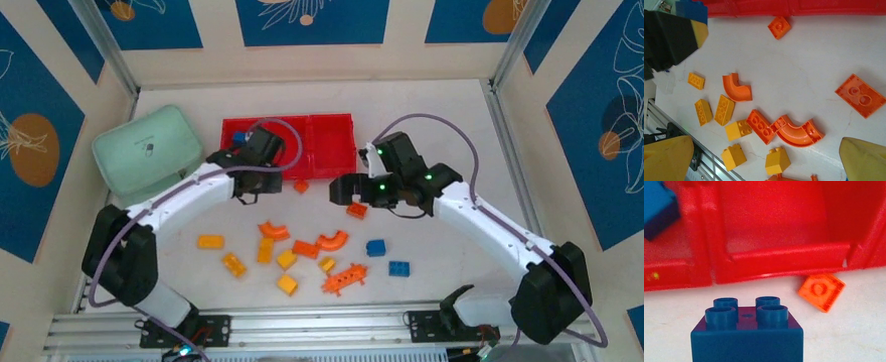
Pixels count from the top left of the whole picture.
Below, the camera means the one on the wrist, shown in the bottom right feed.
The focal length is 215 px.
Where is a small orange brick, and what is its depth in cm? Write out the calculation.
Position in the image: (821, 292)
Endpoints: (805, 278), (836, 299)
Apparent span = sqrt((836 - 805)**2 + (299 - 278)**2) = 37 px
Physical span ~ 3.4 cm
Distance = focal length * physical span / apparent span = 215 * 3.4 / 37 = 19.8 cm
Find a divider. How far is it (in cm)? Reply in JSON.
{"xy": [708, 230], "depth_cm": 13.1}
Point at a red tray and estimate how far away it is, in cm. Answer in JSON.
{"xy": [779, 254], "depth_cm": 15.7}
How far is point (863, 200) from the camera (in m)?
0.149
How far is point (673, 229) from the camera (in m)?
0.192
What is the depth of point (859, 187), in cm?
15.2
